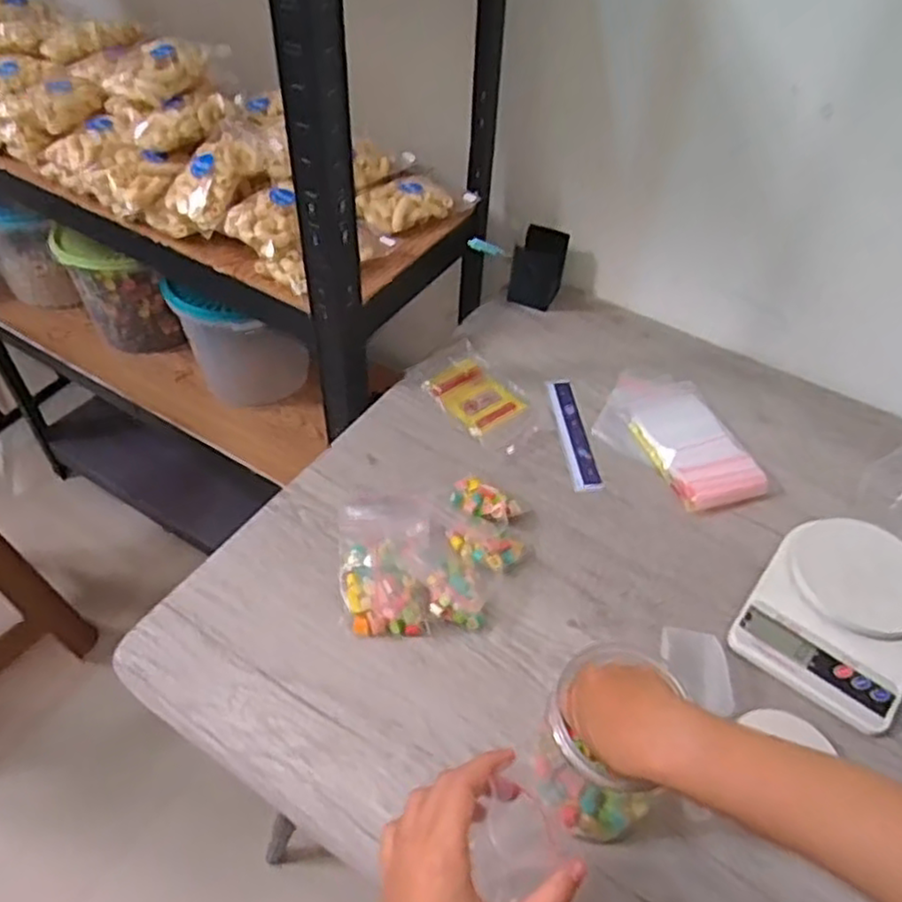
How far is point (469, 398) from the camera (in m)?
0.770
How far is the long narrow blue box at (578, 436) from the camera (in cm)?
75.7
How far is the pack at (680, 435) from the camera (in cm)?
74.2
